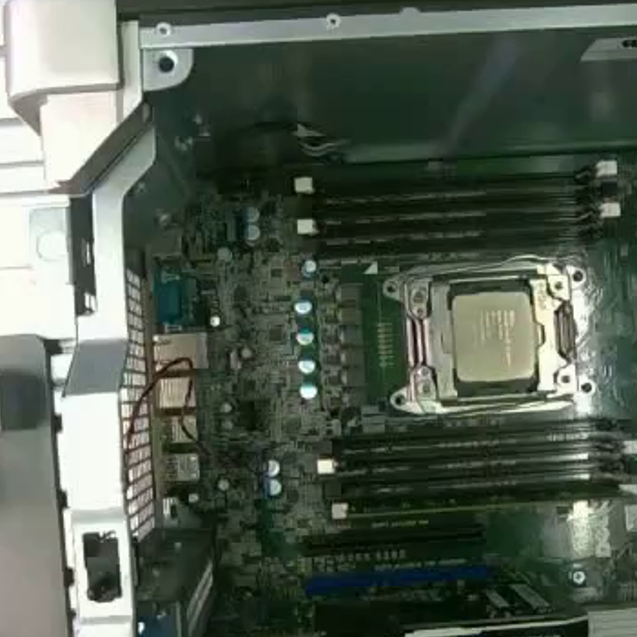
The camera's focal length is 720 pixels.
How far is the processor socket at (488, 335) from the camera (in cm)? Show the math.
Real size ≈ 8.3 cm
Edges: (407, 341), (573, 330)
Size in pixels = √((573 - 407)² + (341 - 330)²) = 166 px
Distance = focal length × real size / size in pixels = 720 × 8.3 / 166 = 36.0 cm
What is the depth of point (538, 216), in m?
0.360
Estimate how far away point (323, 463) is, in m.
0.337
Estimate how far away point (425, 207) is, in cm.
35.9
